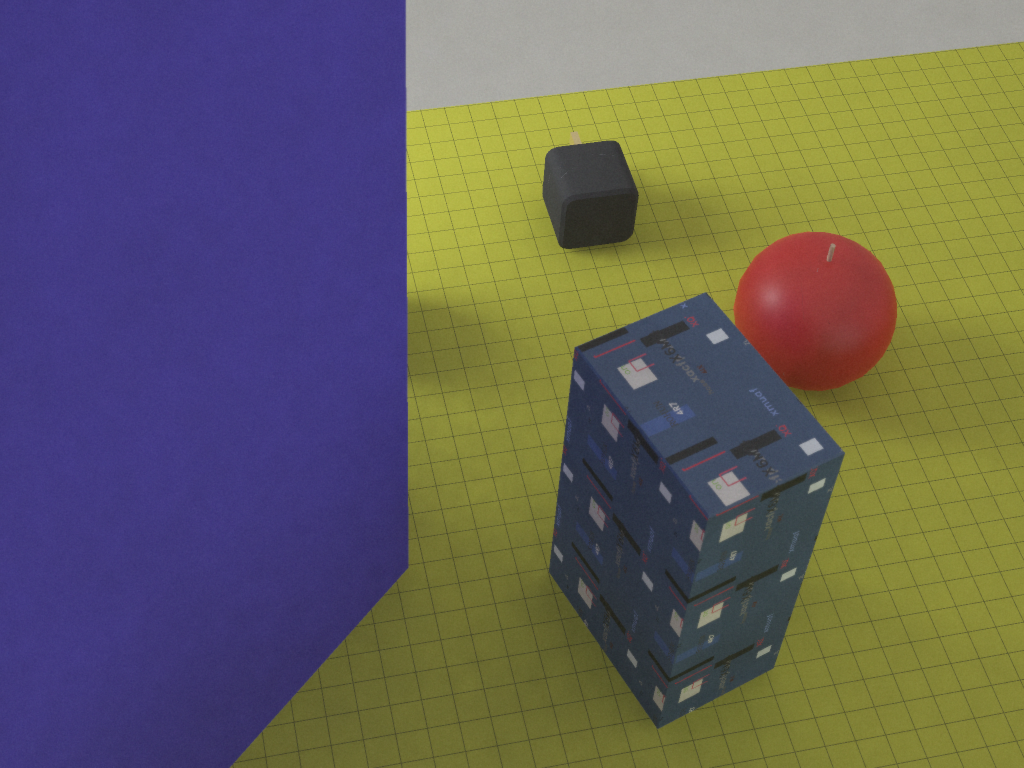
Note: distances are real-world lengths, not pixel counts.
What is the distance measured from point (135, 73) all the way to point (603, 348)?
27.0 centimetres

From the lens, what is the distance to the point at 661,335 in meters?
0.66

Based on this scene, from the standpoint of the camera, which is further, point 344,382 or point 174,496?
point 344,382

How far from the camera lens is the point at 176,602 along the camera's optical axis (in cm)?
59.4

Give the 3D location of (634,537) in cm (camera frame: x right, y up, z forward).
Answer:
(5.0, -6.2, 67.4)

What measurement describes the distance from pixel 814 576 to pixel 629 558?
0.14m

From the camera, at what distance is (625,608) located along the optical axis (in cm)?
71.2

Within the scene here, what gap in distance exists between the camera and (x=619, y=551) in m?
0.69

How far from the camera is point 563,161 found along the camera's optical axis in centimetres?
89.9

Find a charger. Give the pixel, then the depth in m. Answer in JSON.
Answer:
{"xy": [589, 193], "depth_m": 0.885}

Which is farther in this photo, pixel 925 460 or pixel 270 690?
pixel 925 460

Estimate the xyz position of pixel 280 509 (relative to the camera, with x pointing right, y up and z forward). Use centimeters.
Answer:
(-8.8, -4.7, 63.0)

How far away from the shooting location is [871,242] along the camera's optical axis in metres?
0.93

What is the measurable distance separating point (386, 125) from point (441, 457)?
29.3cm

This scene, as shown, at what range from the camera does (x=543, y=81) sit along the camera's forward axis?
2347mm

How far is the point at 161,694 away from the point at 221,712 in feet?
0.20

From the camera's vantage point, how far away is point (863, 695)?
74.8 centimetres

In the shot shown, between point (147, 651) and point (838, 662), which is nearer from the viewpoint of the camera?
point (147, 651)
